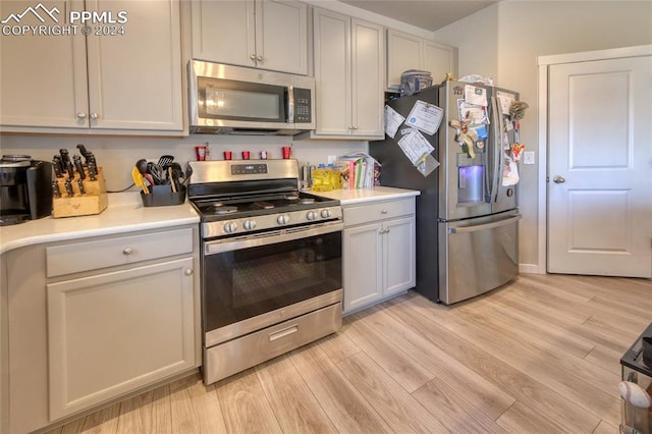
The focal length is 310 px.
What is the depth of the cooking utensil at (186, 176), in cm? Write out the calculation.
Opposite edges: (189, 163), (184, 185)
Real size ≈ 13.7 cm
Size in pixels = sqrt((189 - 184)^2 + (185 - 163)^2) = 23 px
Distance = focal length * real size / size in pixels = 310 * 13.7 / 23 = 184.7 cm
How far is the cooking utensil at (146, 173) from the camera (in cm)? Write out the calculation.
Opposite edges: (141, 158), (151, 185)
Real size ≈ 15.9 cm
Size in pixels = sqrt((151 - 141)^2 + (185 - 158)^2) = 29 px
Distance = focal length * real size / size in pixels = 310 * 15.9 / 29 = 170.0 cm
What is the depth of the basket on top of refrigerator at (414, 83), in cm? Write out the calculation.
Opposite edges: (400, 82), (432, 82)
Real size ≈ 26.8 cm
Size in pixels = 432 - 400 = 32 px
Distance = focal length * real size / size in pixels = 310 * 26.8 / 32 = 259.6 cm
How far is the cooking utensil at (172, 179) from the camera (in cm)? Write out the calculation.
Opposite edges: (169, 167), (174, 192)
Real size ≈ 15.2 cm
Size in pixels = sqrt((174 - 169)^2 + (192 - 167)^2) = 25 px
Distance = focal length * real size / size in pixels = 310 * 15.2 / 25 = 188.5 cm
